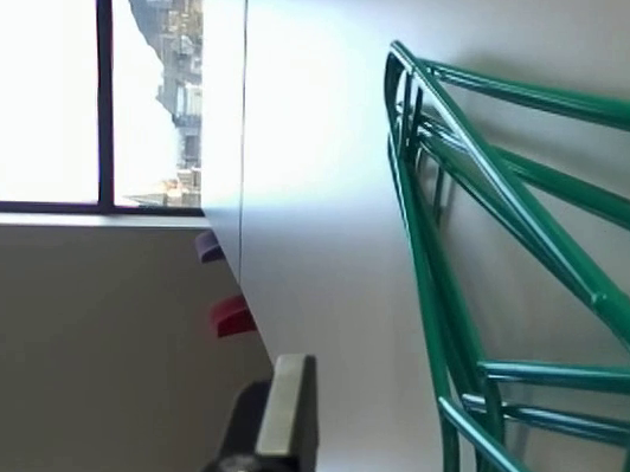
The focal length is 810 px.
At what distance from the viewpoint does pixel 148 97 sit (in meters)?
3.555

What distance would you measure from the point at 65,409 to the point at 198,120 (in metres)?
1.355

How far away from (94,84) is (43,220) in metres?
0.614

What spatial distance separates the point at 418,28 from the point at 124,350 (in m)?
3.094

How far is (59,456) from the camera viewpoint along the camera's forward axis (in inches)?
136.43

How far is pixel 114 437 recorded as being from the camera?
3.491 metres

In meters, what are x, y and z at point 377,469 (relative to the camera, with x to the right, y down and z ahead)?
(0.047, 0.175, 0.596)

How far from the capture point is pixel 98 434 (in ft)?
11.410

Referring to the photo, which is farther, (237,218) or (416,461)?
(237,218)

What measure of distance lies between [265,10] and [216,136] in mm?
1040

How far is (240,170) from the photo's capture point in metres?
1.579

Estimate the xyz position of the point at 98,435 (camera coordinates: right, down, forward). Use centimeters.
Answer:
(-91.4, 85.6, 348.1)

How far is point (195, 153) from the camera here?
362.5 cm

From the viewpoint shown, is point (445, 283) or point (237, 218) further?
point (237, 218)

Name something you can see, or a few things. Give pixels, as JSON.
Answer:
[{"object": "loose green hanger", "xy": [602, 302]}]

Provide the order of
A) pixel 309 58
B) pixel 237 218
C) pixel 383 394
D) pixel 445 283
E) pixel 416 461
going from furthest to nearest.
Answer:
pixel 237 218 > pixel 309 58 > pixel 383 394 > pixel 416 461 > pixel 445 283

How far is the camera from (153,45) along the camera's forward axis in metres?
3.524

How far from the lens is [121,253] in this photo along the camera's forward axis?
3381mm
